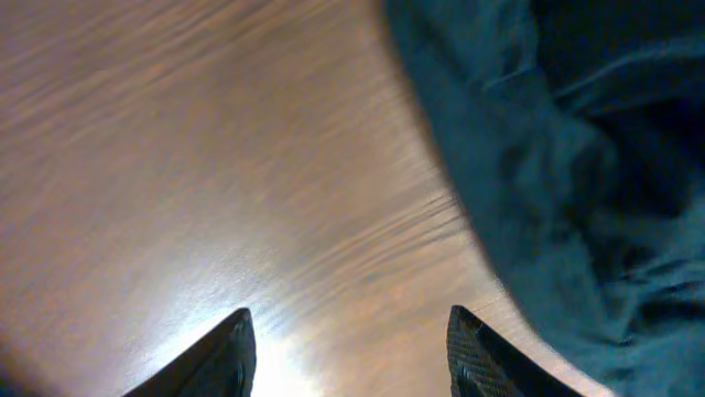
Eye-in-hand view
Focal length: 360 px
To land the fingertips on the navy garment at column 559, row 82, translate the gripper 12.3 centimeters right, 4.2 centimeters up and 15.1 centimeters forward.
